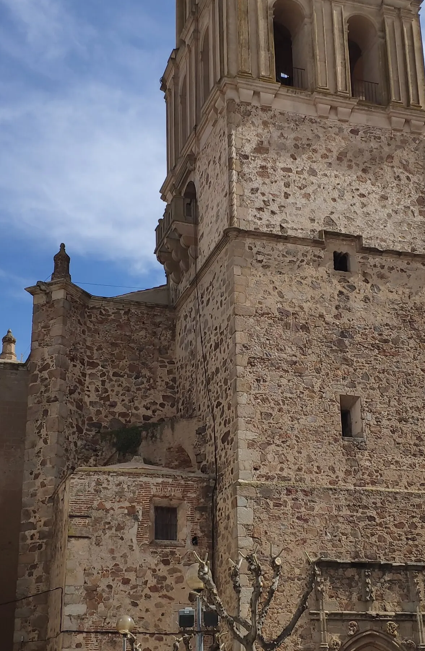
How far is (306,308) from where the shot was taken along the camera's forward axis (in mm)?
23377

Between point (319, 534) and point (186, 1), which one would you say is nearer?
point (319, 534)

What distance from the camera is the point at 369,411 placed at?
2295 centimetres

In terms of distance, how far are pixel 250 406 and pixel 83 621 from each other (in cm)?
539

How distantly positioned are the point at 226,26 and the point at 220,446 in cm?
1044

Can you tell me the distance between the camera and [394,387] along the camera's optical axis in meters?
23.3

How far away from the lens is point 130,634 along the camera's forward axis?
20.5 metres

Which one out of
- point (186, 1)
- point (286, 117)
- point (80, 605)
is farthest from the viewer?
point (186, 1)

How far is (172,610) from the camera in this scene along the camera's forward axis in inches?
852

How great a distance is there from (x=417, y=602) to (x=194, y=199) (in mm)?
11354

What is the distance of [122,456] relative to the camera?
984 inches

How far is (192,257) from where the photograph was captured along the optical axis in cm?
2640

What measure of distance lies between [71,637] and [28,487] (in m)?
4.84

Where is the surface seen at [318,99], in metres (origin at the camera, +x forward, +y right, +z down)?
(25.42, 2.59, -5.51)

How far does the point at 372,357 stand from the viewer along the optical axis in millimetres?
23443

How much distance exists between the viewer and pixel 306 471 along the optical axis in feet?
72.0

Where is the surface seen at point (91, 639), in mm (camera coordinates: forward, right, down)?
(20926, -2357, 6148)

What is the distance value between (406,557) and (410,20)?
46.9 feet

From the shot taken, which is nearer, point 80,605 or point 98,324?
point 80,605

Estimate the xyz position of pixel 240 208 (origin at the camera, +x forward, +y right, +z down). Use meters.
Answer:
(23.81, 0.63, -2.67)

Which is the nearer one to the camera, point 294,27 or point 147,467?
point 147,467

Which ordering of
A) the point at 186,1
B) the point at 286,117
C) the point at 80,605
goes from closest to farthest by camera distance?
the point at 80,605 < the point at 286,117 < the point at 186,1

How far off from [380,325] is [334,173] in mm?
3945
